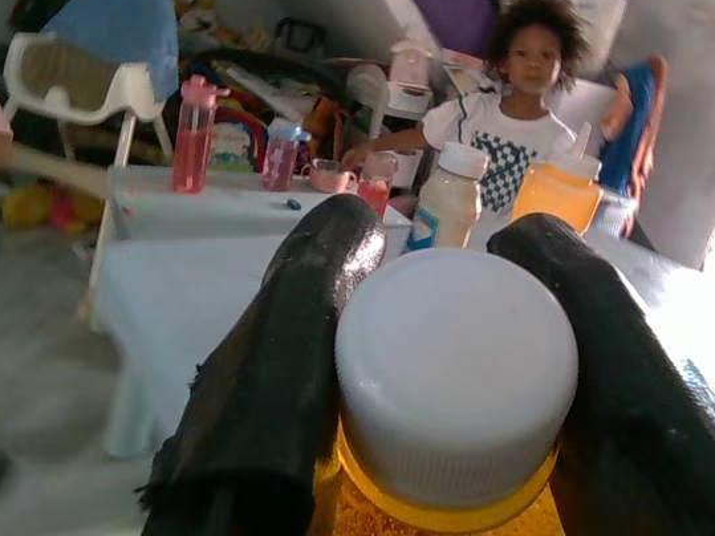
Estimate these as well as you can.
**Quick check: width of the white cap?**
1 inch

